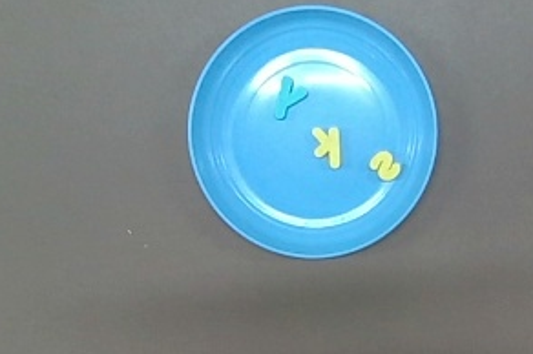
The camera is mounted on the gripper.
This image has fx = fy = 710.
**Question:** i wonder if the round mid-blue plate at column 311, row 115 is wider than 19 inches
(Y/N)
**Answer:** N.

